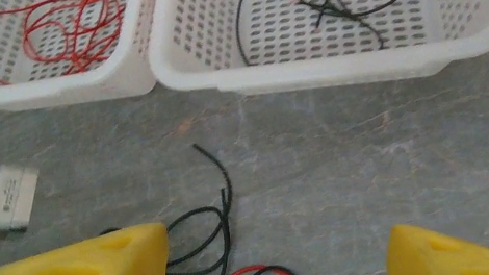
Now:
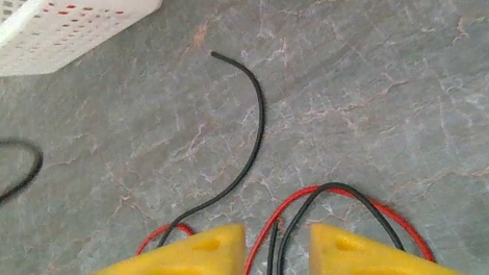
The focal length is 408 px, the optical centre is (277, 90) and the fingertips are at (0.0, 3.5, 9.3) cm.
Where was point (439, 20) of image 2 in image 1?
[362, 173]
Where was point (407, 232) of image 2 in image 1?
out of view
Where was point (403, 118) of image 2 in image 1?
[330, 230]
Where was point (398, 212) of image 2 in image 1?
out of view
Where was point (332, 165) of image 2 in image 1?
[276, 252]
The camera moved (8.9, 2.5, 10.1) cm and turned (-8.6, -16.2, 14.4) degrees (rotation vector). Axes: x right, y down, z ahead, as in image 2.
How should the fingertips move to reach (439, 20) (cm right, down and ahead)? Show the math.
In image 1: (362, 173)
Lens distortion: small
With the camera's turn undone = (362, 173) rotated by (8.6, 16.2, -14.4) degrees = (503, 75)
Disparity in x = 503 − 439 = 64 px
Pixels from centre = 503 − 277 = 226 px
Depth = (focal length × move right − pixels from centre × move ahead) / disparity = (408 × 8.9 − 226 × 10.1) / 64 = (3631.2 − 2282.6) / 64 = 1348.6 / 64 = 21.1 cm
Right of the camera = (x − centre x) × depth / focal length = (439 − 277) × 21.1 / 408 = 8.4 cm
Down from the camera = (y − centre y) × depth / focal length = (20 − 90) × 21.1 / 408 = -3.6 cm
From the fingertips = (right, down, depth) − fingertips = (8.4, -3.6, 21.1) − (0.0, 3.5, 9.3) = (8.4, -7.1, 11.8) cm
Would the fingertips close on that exact spot? no
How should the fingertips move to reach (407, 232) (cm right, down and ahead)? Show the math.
In image 1: out of view, so can't triangulate
Depth ≈ 20.0 cm
Right of the camera = (x − centre x) × depth / focal length = (407 − 277) × 20.0 / 408 = 6.4 cm
Down from the camera = (y − centre y) × depth / focal length = (232 − 90) × 20.0 / 408 = 7.0 cm
From the fingertips = (right, down, depth) − fingertips = (6.4, 7.0, 20.0) − (0.0, 3.5, 9.3) = (6.4, 3.5, 10.7) cm
Would the fingertips close on that exact spot? no
